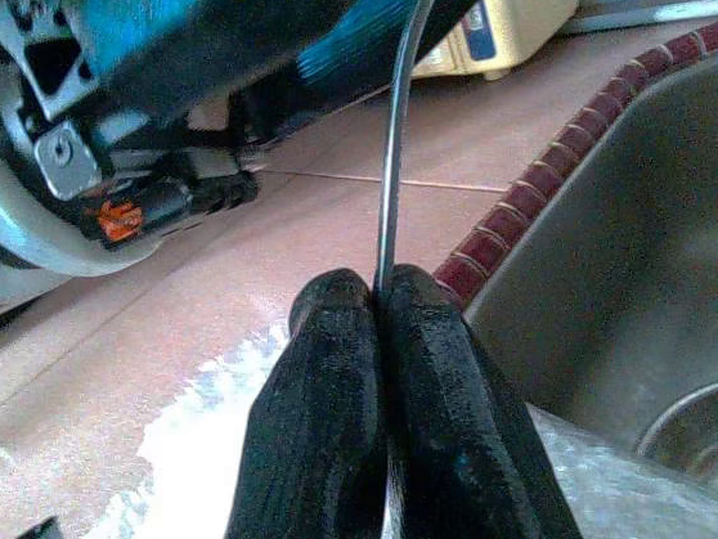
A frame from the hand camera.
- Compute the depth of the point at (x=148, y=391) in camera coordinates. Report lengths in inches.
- I'd say 9.5 in.
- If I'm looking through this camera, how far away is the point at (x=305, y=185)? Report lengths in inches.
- Maybe 14.3 in.
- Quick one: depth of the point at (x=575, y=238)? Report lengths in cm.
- 26.3 cm, roughly.
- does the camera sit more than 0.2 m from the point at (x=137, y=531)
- No.
